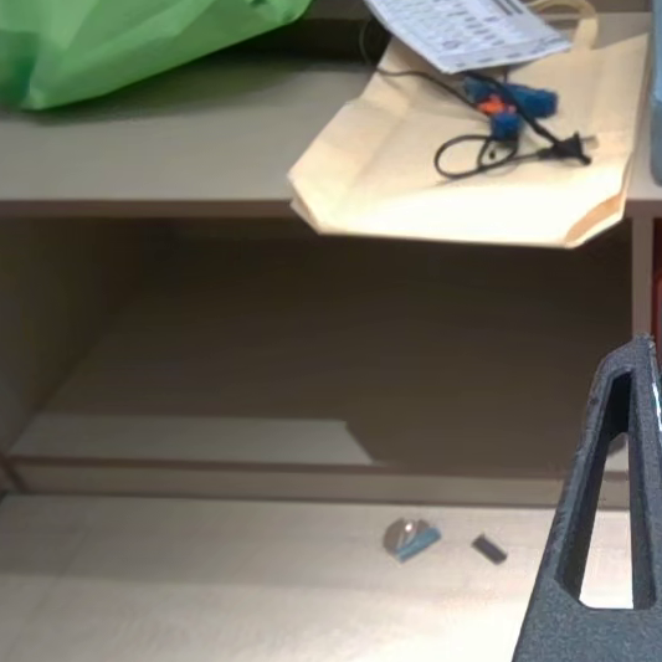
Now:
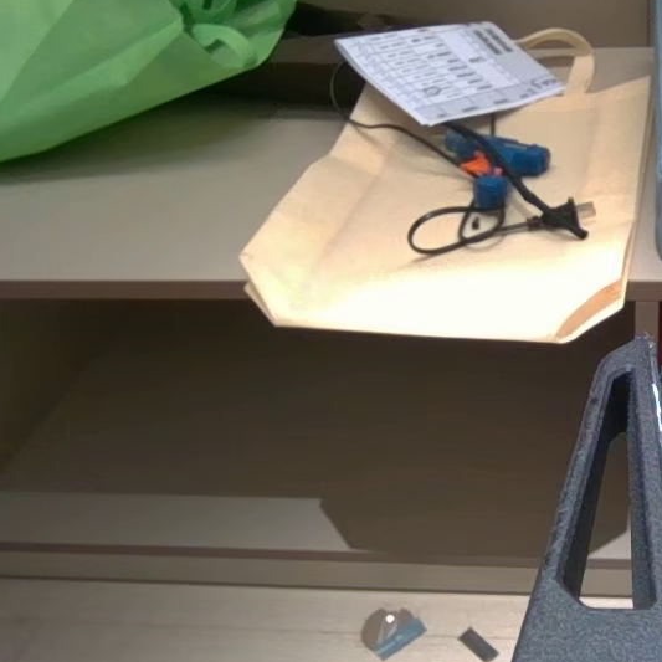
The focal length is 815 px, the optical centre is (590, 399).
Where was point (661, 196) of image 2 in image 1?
[655, 125]
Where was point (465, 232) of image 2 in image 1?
[483, 160]
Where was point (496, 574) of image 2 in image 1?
[507, 487]
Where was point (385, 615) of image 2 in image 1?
[404, 524]
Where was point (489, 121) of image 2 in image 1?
[503, 71]
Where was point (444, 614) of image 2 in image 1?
[458, 523]
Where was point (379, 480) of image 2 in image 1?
[398, 404]
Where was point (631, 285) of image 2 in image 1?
[629, 202]
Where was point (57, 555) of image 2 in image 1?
[105, 470]
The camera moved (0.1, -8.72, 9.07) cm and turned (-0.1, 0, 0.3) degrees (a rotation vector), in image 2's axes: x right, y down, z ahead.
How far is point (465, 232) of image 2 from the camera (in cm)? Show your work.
In image 1: (483, 160)
Lens distortion: small
Without the rotation = (483, 160) rotated by (0.1, 0, -0.3) degrees = (482, 159)
Disparity in y = 159 − 232 = -73 px
Pixels from centre = 159 − 399 = -240 px
Depth = (focal length × move down − pixels from centre × move ahead) / disparity = (815 × (-8.72) − (-240) × 9.07) / (-73) = (-7106.8 − (-2176.8)) / (-73) = -4930 / (-73) = 67.5 cm
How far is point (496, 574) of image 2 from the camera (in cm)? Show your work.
In image 1: (507, 487)
Lens distortion: small
Without the rotation = (507, 487) rotated by (0.1, 0, -0.3) degrees = (507, 486)
Disparity in y = 486 − 574 = -88 px
Pixels from centre = 486 − 399 = 87 px
Depth = (focal length × move down − pixels from centre × move ahead) / disparity = (815 × (-8.72) − 87 × 9.07) / (-88) = (-7106.8 − 789.09) / (-88) = -7895.89 / (-88) = 89.7 cm
